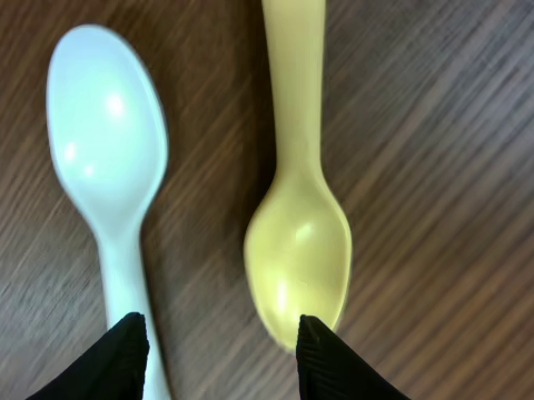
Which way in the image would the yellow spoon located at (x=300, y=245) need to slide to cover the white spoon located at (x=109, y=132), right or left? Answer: Left.
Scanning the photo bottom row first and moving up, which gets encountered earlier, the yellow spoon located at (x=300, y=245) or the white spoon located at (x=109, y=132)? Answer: The yellow spoon.
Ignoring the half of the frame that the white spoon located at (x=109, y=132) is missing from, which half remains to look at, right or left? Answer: Left.
